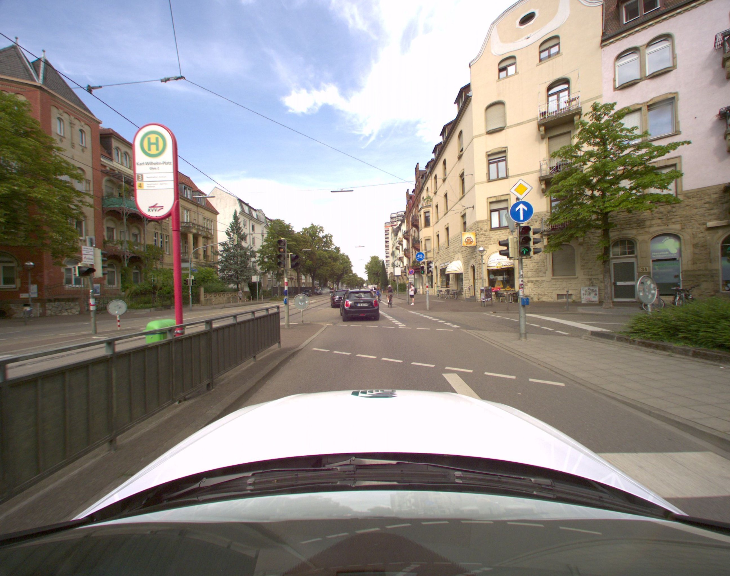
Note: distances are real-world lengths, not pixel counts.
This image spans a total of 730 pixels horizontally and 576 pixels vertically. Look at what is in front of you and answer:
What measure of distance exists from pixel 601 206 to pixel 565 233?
2796 mm

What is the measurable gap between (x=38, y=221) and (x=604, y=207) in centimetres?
3107

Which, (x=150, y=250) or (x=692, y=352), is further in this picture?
(x=150, y=250)

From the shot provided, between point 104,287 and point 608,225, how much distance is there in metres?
37.6

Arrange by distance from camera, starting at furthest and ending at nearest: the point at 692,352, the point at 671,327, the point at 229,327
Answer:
the point at 671,327
the point at 692,352
the point at 229,327

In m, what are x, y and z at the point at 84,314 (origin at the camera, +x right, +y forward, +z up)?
(-21.87, 20.90, -2.11)

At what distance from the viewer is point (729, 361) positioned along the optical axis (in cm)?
444

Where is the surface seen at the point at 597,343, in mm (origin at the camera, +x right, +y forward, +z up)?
(5457, 6548, -1363)

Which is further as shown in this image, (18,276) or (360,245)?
(360,245)

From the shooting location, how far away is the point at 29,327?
15.0m

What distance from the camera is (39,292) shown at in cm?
1991

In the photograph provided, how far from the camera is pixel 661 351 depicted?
539cm

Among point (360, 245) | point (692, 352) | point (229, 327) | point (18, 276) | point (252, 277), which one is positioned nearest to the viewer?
point (229, 327)

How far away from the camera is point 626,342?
6.23 metres

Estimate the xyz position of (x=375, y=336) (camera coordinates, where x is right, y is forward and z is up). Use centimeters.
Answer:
(17, 840, -152)

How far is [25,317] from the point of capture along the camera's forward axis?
19546 millimetres

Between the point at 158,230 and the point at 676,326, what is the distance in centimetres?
4047

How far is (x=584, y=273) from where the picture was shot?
1664cm

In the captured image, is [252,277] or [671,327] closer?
[671,327]

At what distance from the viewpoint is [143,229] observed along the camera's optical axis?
29135mm

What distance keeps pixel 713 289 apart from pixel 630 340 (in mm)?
13112

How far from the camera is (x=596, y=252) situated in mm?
16296

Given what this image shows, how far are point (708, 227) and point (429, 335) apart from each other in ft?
53.2
